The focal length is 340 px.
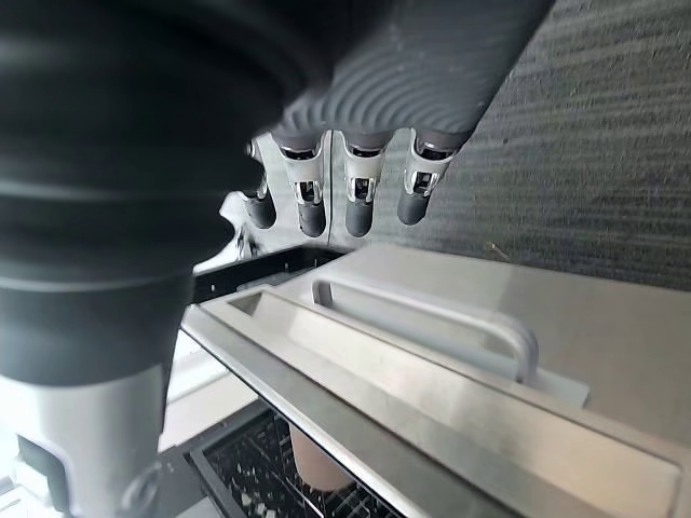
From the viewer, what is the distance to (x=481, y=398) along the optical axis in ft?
0.468

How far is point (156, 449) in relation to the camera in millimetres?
66

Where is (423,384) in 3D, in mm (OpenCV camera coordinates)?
(44, 51, 160)

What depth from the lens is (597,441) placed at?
12.0 centimetres

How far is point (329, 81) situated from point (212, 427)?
50.2 cm

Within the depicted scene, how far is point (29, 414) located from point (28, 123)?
0.134ft

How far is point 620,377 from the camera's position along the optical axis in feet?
0.589

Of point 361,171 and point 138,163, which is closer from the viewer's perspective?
point 138,163

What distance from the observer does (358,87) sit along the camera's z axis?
2.86 inches

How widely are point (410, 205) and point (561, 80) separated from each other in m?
0.534

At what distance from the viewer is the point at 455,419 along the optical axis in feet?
0.476

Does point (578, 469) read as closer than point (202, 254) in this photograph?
No

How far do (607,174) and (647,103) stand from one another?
102mm

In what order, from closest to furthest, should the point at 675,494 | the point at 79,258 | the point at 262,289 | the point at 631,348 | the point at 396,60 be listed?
the point at 79,258, the point at 396,60, the point at 675,494, the point at 631,348, the point at 262,289

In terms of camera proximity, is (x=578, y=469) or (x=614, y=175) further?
(x=614, y=175)

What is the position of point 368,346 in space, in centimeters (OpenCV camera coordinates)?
(2.2, 4.0, 19.2)

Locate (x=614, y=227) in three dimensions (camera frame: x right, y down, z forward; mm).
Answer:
(448, -77, 534)

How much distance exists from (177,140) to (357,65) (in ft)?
0.125

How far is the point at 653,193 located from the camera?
487 mm

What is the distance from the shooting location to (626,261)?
0.534m

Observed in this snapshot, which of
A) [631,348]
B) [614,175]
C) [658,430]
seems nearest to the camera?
[658,430]

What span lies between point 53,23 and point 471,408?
162 mm

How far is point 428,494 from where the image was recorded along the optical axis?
0.120 metres
